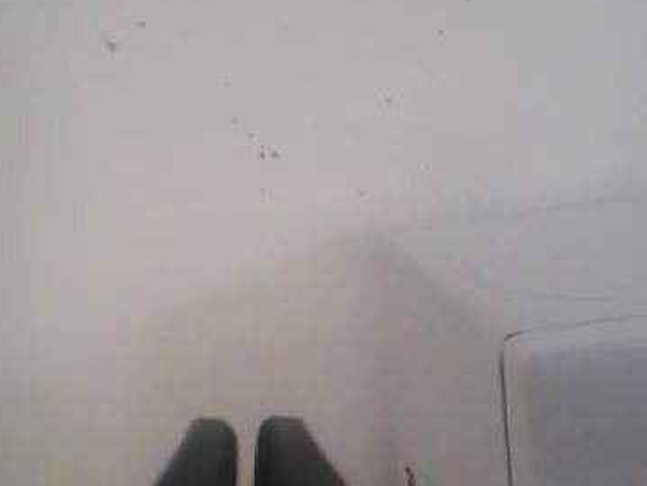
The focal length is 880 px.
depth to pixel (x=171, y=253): 618 mm.
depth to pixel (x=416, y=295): 535 mm.
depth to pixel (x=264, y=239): 626 mm.
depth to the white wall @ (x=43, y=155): 589 mm.
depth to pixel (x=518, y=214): 649 mm.
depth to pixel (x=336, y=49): 603 mm.
